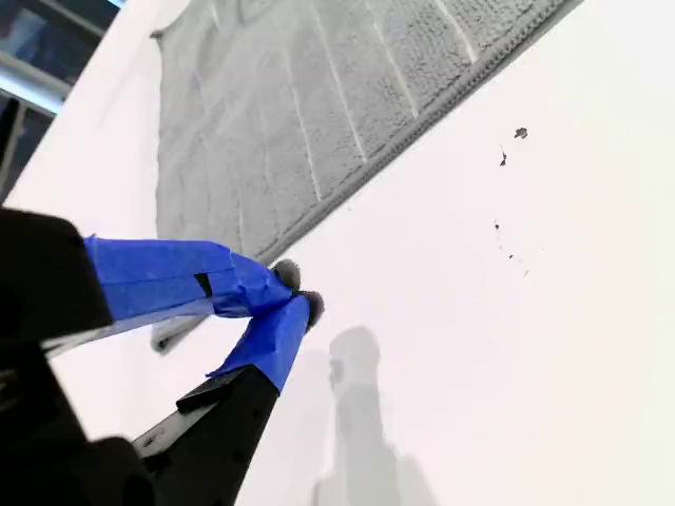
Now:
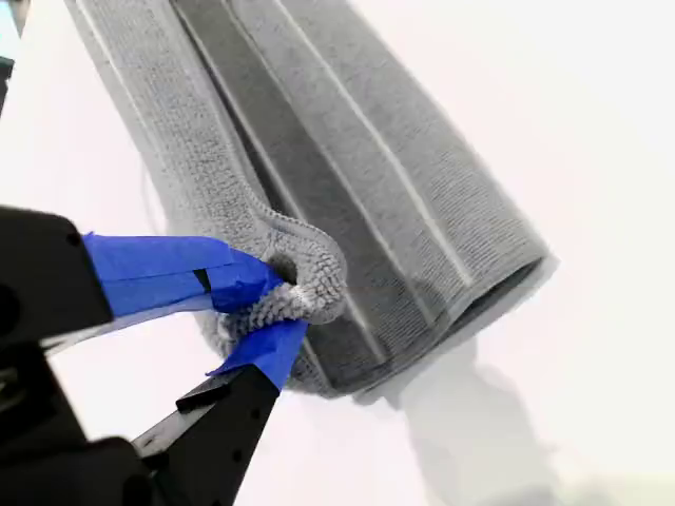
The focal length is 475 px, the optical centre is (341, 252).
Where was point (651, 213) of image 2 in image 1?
[490, 170]
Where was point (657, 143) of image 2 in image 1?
[515, 107]
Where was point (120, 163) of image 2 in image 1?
[146, 107]
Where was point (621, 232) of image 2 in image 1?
[461, 185]
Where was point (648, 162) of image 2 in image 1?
[502, 124]
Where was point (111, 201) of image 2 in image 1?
[127, 137]
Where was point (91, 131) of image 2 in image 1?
[139, 79]
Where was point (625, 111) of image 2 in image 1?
[500, 77]
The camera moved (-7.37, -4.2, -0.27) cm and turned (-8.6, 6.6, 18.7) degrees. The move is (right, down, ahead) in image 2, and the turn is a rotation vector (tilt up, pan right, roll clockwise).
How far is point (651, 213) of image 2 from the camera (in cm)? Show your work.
In image 1: (490, 170)
Lens distortion: small
With the camera's turn undone = (490, 170) rotated by (8.6, -6.6, -18.7) degrees = (392, 62)
Parallax in x = 392 − 651 = -259 px
Pixels from centre = 392 − 341 = 51 px
Depth = (focal length × move right − pixels from centre × move ahead) / parallax = (475 × (-7.37) − 51 × (-0.27)) / (-259) = (-3500.75 − (-13.77)) / (-259) = -3486.98 / (-259) = 13.5 cm
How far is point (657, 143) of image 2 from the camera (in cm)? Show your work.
In image 1: (515, 107)
Lens distortion: small
With the camera's turn undone = (515, 107) rotated by (8.6, -6.6, -18.7) degrees = (397, -11)
Parallax in x = 397 − 657 = -260 px
Pixels from centre = 397 − 341 = 56 px
Depth = (focal length × move right − pixels from centre × move ahead) / parallax = (475 × (-7.37) − 56 × (-0.27)) / (-260) = (-3500.75 − (-15.12)) / (-260) = -3485.63 / (-260) = 13.4 cm
